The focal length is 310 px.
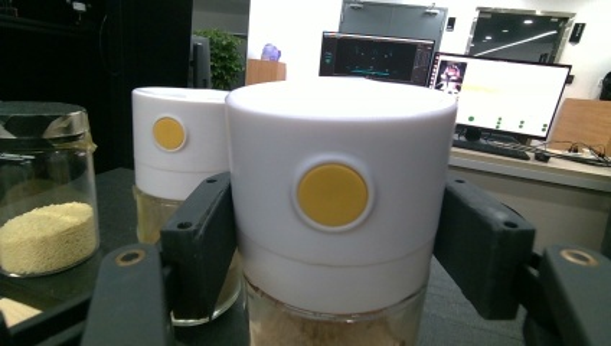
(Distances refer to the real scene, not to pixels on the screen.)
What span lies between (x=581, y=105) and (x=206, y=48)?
154.04 inches

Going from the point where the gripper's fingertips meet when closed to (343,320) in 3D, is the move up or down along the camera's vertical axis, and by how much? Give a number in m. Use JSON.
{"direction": "down", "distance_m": 0.025}

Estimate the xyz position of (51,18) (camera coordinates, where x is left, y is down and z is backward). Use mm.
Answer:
(984, -596, -1207)

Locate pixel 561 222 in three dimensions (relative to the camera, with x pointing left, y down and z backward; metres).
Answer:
(-1.123, 0.224, -1.357)

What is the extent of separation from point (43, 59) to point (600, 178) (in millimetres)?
2248

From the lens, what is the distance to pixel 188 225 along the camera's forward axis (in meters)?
0.066

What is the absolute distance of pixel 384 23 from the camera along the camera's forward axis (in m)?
4.129

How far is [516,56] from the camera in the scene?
3876 millimetres

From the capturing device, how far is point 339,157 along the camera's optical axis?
54mm

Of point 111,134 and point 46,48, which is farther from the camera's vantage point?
point 111,134

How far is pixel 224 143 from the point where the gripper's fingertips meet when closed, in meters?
0.061

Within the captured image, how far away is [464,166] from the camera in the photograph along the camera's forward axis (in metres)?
1.398

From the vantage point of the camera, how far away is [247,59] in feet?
15.024

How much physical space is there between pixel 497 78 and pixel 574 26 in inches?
130.30

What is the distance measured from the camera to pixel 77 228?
0.689 ft

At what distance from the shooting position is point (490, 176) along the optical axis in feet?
4.551

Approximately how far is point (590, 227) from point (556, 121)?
9.771 ft

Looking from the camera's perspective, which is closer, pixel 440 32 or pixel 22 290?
pixel 22 290

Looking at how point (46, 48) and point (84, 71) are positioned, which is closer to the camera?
point (46, 48)

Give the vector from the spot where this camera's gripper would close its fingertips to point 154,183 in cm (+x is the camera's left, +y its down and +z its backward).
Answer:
(7.9, -0.1, -3.4)

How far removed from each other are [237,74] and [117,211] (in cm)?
465.9

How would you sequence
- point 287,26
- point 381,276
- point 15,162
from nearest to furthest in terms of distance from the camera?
1. point 381,276
2. point 15,162
3. point 287,26

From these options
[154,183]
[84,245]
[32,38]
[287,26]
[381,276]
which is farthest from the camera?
[287,26]

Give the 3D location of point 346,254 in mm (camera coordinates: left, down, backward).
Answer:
(-8, 16, -60)

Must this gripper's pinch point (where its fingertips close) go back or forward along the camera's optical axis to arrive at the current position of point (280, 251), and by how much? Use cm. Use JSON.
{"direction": "back", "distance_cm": 4.9}

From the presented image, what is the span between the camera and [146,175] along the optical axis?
0.147 meters

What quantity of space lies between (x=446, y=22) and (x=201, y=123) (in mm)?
4620
